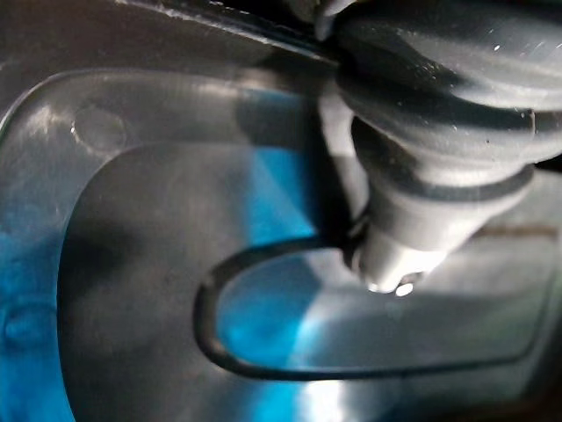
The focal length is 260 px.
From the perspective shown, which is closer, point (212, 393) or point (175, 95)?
point (175, 95)

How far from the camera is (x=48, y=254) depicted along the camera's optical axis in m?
0.085

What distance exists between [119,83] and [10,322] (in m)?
0.083

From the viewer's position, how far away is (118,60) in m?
0.075

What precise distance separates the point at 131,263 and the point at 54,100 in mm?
54

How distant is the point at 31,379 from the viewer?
0.320 feet

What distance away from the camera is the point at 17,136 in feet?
0.237

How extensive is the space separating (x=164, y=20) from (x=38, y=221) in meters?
0.070

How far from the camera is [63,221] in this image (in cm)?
8.6

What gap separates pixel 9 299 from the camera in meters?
0.082

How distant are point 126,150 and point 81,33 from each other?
0.103 feet

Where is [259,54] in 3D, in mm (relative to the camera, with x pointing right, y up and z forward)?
(-9, 50, 81)

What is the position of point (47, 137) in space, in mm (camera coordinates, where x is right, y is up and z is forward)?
(-69, 23, 76)

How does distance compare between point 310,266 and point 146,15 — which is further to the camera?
point 310,266

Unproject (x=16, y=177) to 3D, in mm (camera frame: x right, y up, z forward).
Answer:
(-76, 12, 74)

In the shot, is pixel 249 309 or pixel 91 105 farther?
pixel 249 309

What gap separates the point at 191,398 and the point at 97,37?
5.21 inches

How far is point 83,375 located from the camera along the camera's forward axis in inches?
3.94

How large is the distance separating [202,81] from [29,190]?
0.060m

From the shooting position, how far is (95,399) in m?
0.102

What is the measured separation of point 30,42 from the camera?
0.065m
